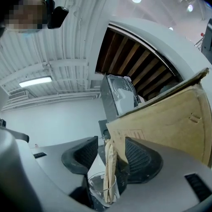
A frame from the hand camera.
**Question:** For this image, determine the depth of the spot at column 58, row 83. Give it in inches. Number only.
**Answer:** 78.9

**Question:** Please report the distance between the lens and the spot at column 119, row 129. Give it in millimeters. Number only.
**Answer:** 259

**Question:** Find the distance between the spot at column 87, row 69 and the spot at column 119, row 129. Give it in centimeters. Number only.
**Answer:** 185.9

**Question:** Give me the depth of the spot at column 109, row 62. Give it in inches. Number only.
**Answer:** 62.0

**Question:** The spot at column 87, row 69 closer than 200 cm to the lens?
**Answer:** Yep

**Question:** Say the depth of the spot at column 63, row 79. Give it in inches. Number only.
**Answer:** 74.7

